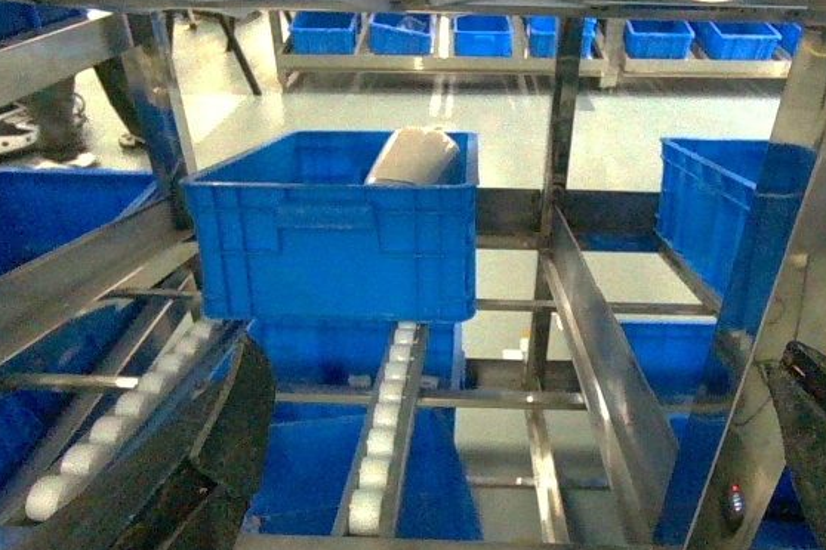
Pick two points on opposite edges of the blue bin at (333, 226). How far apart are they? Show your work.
Physical size: about 30.3 cm
Endpoints: (196, 226), (474, 226)
Apparent size = 474 - 196 = 278 px
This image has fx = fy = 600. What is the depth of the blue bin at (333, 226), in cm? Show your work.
Depth = focal length * physical size / apparent size = 600 * 30.3 / 278 = 65.4 cm
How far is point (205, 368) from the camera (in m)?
0.640
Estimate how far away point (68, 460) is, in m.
0.469
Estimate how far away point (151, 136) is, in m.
0.989
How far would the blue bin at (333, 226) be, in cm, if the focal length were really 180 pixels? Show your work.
Depth = focal length * physical size / apparent size = 180 * 30.3 / 278 = 19.6 cm
